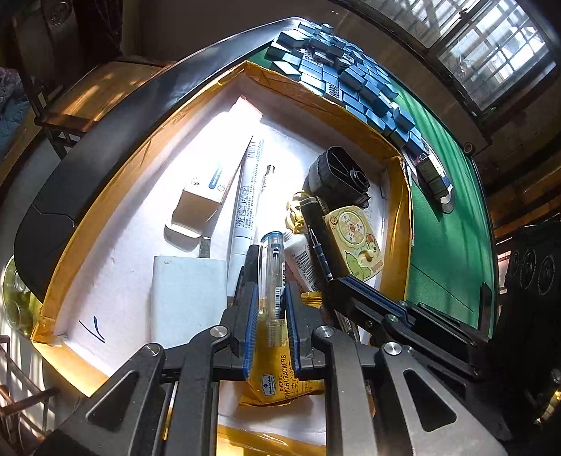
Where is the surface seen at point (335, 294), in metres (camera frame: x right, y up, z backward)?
(0.035, -0.042, -0.134)

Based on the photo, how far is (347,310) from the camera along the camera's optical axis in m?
0.124

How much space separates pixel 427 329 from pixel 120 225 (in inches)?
8.96

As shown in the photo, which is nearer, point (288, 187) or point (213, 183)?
point (213, 183)

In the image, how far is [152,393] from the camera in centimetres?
4.6

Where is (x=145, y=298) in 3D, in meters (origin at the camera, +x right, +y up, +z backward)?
(-0.090, -0.047, -0.125)

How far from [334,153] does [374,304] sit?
14.7 centimetres

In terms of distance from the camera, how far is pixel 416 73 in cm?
94.5

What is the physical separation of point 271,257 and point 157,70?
0.814m

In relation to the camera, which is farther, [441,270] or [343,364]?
[441,270]

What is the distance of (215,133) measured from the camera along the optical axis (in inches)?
7.59

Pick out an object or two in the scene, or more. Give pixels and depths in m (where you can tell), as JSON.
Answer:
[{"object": "box", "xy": [143, 151], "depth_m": 0.123}, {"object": "clear-barrelled pen", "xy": [273, 279]}]

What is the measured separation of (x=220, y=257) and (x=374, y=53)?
58.26 inches

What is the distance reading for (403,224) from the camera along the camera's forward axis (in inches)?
7.99

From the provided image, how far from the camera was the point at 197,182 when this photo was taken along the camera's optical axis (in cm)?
14.9

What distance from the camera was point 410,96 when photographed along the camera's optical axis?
0.563m

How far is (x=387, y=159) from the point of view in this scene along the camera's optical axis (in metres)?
0.249

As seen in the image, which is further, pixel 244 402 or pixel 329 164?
pixel 329 164
